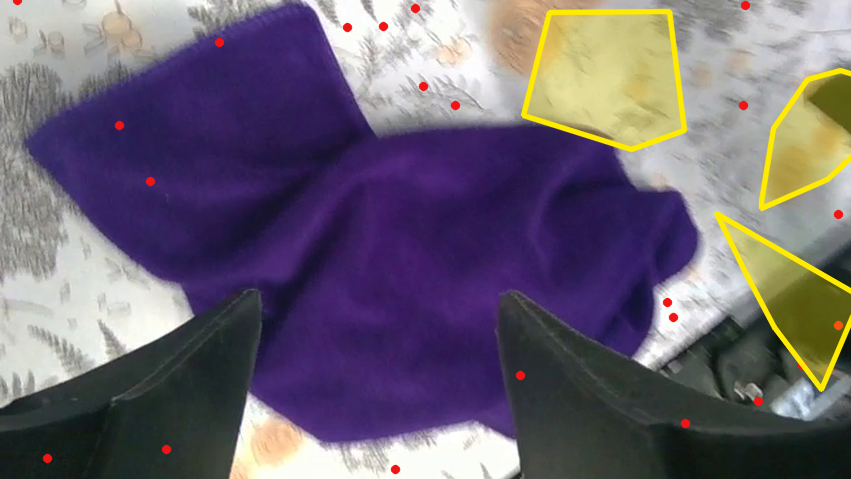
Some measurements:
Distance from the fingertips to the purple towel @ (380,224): 11.2 cm.
